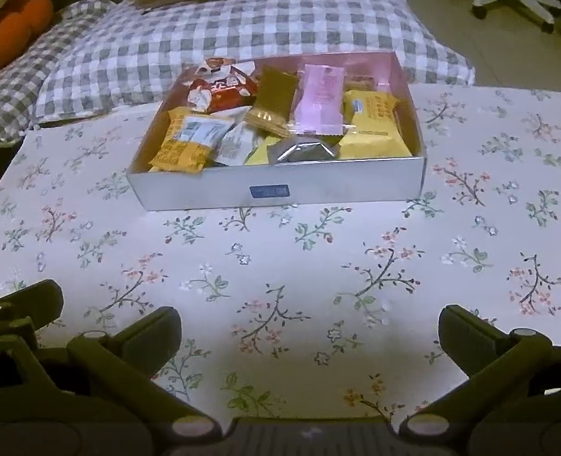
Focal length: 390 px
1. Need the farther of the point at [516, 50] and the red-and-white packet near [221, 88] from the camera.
point at [516, 50]
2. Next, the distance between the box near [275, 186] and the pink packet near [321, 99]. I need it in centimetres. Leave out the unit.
8.2
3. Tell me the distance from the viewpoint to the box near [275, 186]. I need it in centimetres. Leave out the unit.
32.0
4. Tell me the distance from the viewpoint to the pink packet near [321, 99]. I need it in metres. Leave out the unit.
0.318
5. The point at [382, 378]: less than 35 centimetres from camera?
yep
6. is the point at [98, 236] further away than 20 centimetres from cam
yep
